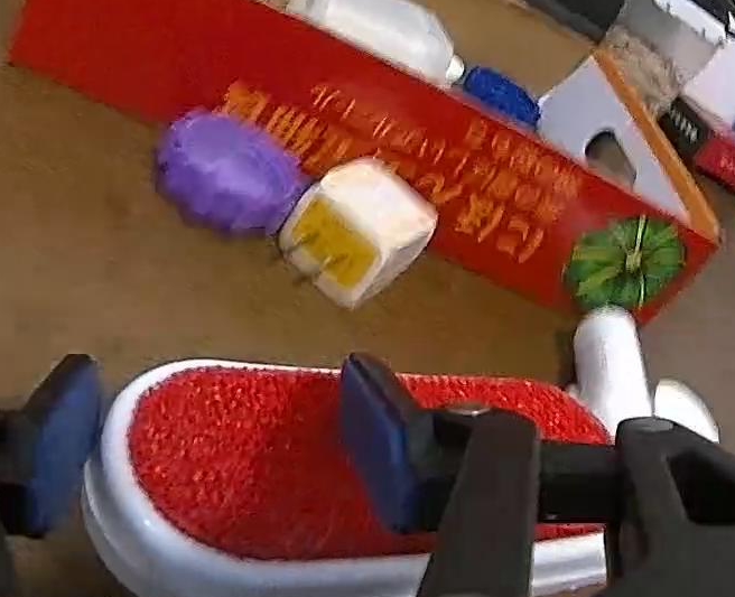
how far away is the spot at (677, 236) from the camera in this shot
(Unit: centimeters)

36.6 centimeters

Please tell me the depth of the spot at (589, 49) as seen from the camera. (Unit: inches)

21.3 inches

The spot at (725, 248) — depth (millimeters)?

611 millimeters

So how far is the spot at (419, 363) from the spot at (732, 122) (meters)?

0.670 meters

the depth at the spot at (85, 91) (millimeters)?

310 millimeters

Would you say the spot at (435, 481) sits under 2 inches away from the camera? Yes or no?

no

